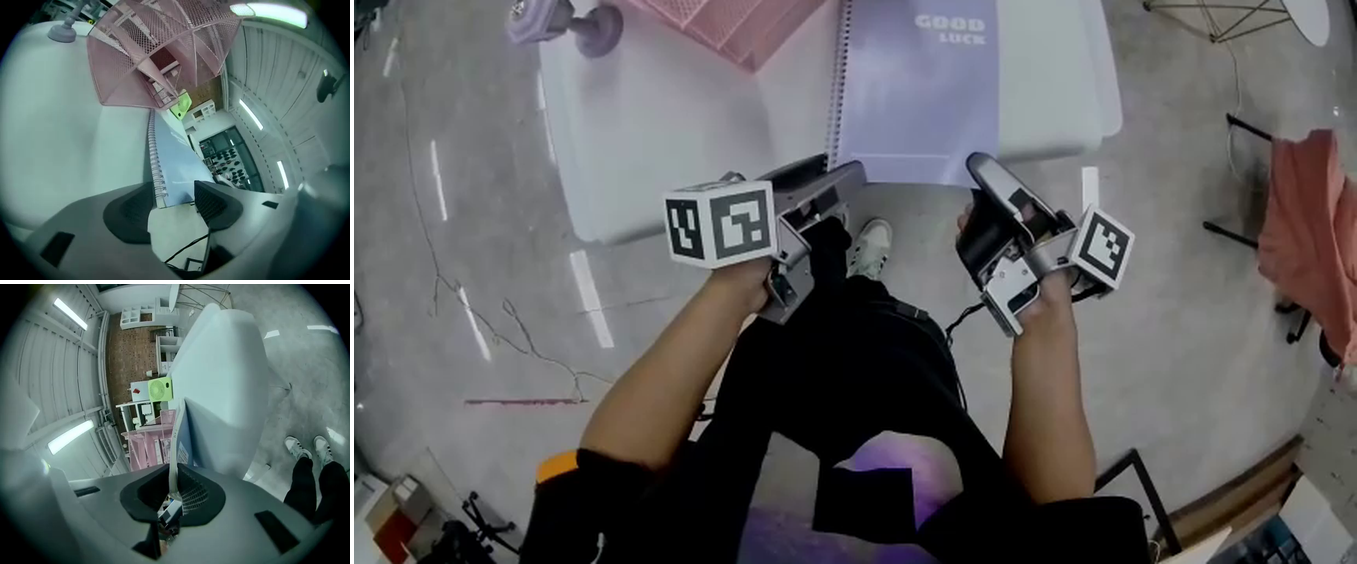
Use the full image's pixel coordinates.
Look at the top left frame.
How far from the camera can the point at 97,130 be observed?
85mm

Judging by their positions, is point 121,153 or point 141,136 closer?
point 121,153

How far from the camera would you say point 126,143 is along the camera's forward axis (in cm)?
12.3

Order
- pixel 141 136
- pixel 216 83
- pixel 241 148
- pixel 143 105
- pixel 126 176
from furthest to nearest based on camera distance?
pixel 241 148 > pixel 216 83 > pixel 143 105 > pixel 141 136 > pixel 126 176

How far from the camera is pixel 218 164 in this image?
3.586m

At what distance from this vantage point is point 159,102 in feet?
1.024

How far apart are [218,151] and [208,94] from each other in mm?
2673

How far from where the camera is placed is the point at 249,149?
9.972ft

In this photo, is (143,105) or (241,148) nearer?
(143,105)

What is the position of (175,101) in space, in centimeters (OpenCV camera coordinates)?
(0.7, -17.9, 34.6)

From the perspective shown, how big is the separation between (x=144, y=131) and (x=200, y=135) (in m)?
4.168

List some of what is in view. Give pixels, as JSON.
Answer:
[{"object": "notebook", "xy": [175, 159]}]

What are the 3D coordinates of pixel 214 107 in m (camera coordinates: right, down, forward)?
(1.886, -1.557, 3.444)

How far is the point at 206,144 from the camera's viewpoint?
4042 mm

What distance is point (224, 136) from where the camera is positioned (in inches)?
146.51

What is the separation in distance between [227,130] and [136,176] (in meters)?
4.591

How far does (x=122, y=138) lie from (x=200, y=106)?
3868 millimetres

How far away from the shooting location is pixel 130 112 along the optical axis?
0.519 ft
